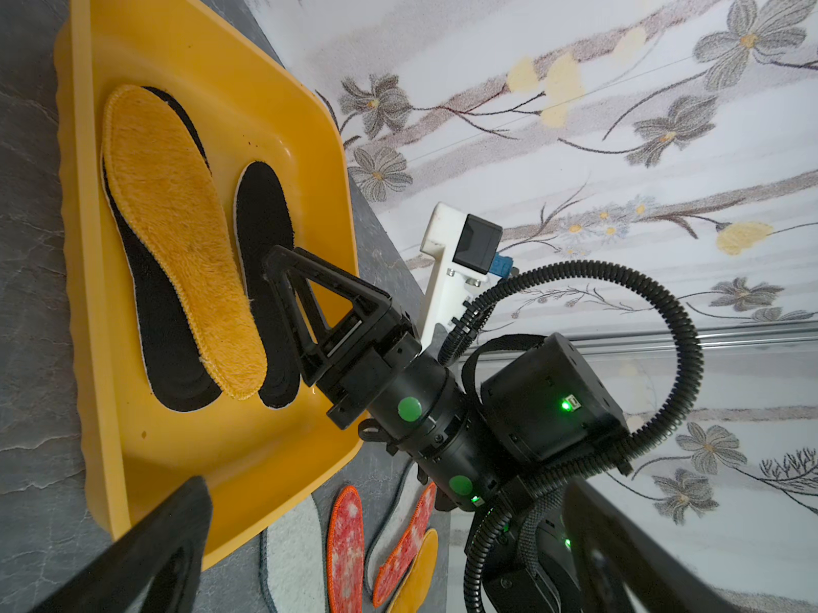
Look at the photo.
Suppose the image is mirrored so that its top and bottom trade places. Is the black insole at (x=264, y=226) then on the right or left side? left
Suppose a robot must pull the black insole at (x=264, y=226), not push it, so it lines up with the image centre. Which side of the black insole at (x=264, y=226) should the gripper hold, left or right? right
If someone accidentally deleted half the image and the part of the shallow orange-yellow plastic storage box at (x=264, y=454) survived, which half went, left or right? right
